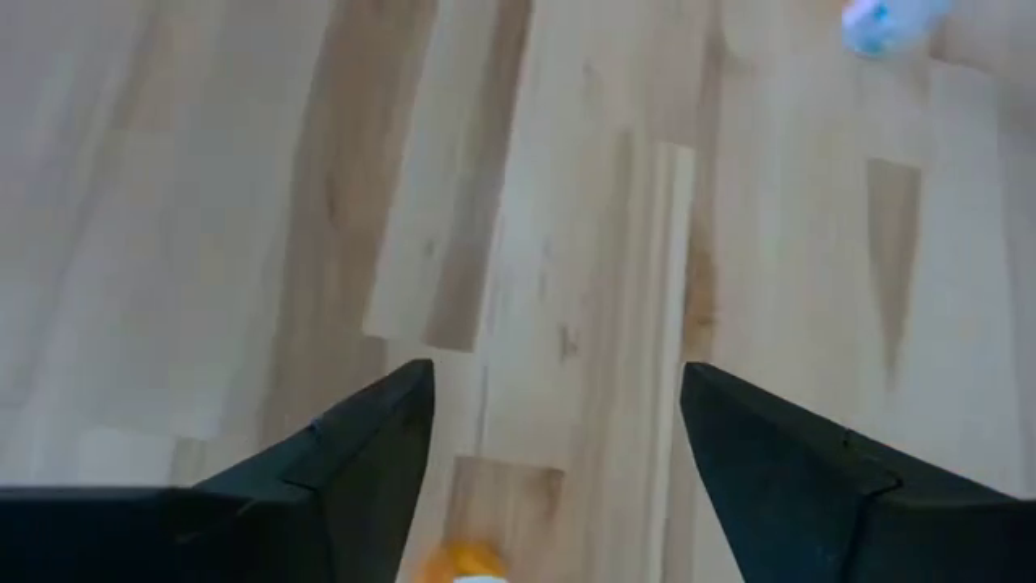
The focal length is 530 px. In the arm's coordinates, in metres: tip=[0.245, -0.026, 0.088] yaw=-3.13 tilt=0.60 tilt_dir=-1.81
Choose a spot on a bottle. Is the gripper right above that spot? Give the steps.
Bottle: at (886, 25)
Going straight down, the gripper lands at: (501, 404)
Error right in the image ≈ 0.194 m
Error up in the image ≈ 0.190 m
Image right, in the arm's axes = (cos(yaw), sin(yaw)) = (cos(-3.13), sin(-3.13)) = (-1.000, -0.012)
Image up, in the arm's axes = (-sin(yaw), cos(yaw)) = (0.012, -1.000)
Move = error right * image right + error up * image up = 0.194 * (-1.000, -0.012) + 0.190 * (0.012, -1.000) = (-0.192, -0.192) m
Goal = tip + move = (0.245, -0.026) + (-0.192, -0.192) = (0.053, -0.218) m
Distance to move = sqrt((-0.192)^2 + (-0.192)^2) = 0.272 m
Lined up (within 0.02 m)? 0.272 >= 0.02, so no
